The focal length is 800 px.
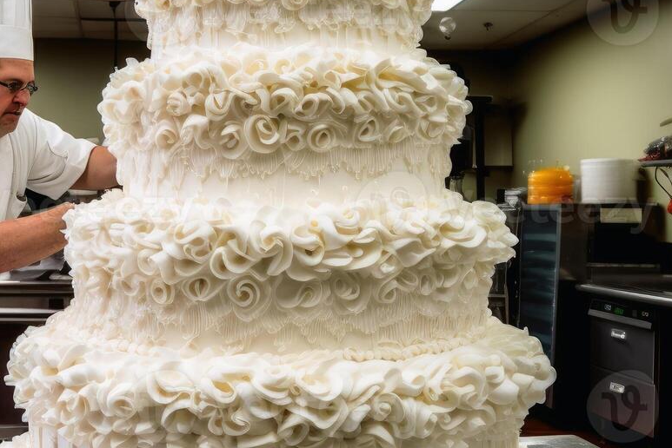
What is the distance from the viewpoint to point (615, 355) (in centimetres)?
562

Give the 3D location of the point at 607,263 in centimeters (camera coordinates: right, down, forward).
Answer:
(198, 30, 630)

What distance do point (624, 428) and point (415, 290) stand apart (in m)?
4.77

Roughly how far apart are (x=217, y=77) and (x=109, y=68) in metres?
6.72

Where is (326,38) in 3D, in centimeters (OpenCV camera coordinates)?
(-2, -34, 149)

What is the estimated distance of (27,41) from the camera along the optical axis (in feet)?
7.67

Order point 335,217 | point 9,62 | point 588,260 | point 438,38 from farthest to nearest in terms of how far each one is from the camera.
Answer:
point 438,38
point 588,260
point 9,62
point 335,217

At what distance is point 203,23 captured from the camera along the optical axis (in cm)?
148

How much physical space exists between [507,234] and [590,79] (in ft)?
20.6

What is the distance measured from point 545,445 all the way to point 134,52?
6498mm

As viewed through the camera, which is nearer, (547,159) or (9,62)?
(9,62)

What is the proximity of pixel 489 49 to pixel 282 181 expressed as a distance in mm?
7774

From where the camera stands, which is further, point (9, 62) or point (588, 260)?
point (588, 260)

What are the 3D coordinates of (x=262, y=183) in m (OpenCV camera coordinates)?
(-0.13, -0.07, 1.38)

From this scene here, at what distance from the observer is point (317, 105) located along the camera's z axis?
1.35 meters

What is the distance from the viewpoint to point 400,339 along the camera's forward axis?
55.1 inches

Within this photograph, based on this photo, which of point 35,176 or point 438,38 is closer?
point 35,176

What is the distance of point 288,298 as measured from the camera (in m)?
1.30

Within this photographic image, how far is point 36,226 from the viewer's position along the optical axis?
1.74 meters

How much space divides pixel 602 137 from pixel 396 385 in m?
6.49

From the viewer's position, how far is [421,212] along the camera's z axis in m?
1.41

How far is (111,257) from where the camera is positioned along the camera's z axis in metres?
1.34

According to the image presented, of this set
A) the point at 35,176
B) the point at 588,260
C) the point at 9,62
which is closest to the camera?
the point at 9,62
